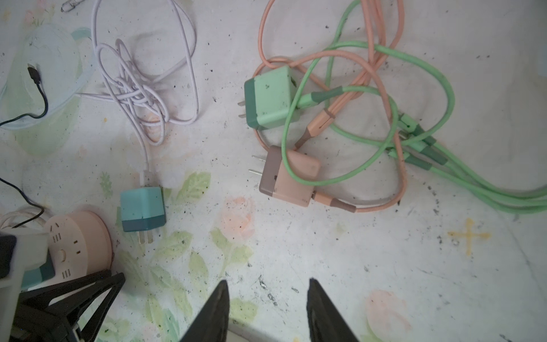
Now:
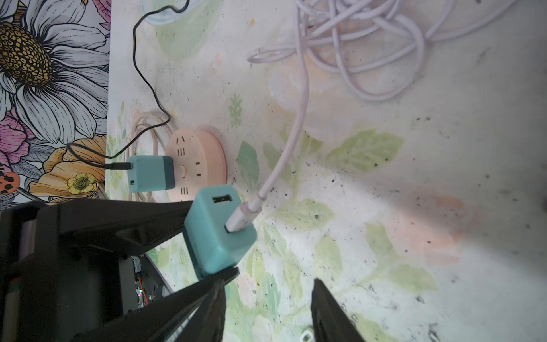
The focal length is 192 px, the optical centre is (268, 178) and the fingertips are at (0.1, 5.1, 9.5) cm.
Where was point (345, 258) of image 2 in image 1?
[207, 262]
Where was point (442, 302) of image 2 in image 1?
[257, 259]
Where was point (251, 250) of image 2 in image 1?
[146, 297]
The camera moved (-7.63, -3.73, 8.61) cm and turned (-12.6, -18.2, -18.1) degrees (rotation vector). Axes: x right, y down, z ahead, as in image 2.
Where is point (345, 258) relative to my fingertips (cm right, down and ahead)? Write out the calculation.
Match in image 1: (207, 262)
Lens distortion: small
With the camera's turn undone = (207, 262) rotated by (12.6, 18.2, 18.1) degrees = (257, 201)
Disparity in x = 257 - 345 = -88 px
Pixels from centre = 257 - 268 = -11 px
Depth = (focal length * move right - pixels from centre * move ahead) / disparity = (192 * (-7.63) - (-11) * 8.61) / (-88) = (-1464.96 - (-94.71)) / (-88) = -1370.25 / (-88) = 15.6 cm
Right of the camera ≈ 6.3 cm
Down from the camera ≈ 6.0 cm
From the fingertips = (right, down, depth) - fingertips = (6.3, 6.0, 15.6) - (0.1, 5.1, 9.5) = (6.2, 0.9, 6.1) cm
If I closed now, would that point be between the fingertips? no
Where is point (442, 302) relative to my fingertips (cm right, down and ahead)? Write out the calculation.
Match in image 1: (257, 259)
Lens distortion: small
With the camera's turn undone = (257, 259) rotated by (12.6, 18.2, 18.1) degrees = (300, 216)
Disparity in x = 300 - 442 = -142 px
Pixels from centre = 300 - 268 = 32 px
Depth = (focal length * move right - pixels from centre * move ahead) / disparity = (192 * (-7.63) - 32 * 8.61) / (-142) = (-1464.96 - 275.52) / (-142) = -1740.48 / (-142) = 12.3 cm
Right of the camera ≈ 11.2 cm
Down from the camera ≈ 7.4 cm
From the fingertips = (right, down, depth) - fingertips = (11.2, 7.4, 12.3) - (0.1, 5.1, 9.5) = (11.1, 2.3, 2.8) cm
If I closed now, would that point be between the fingertips? no
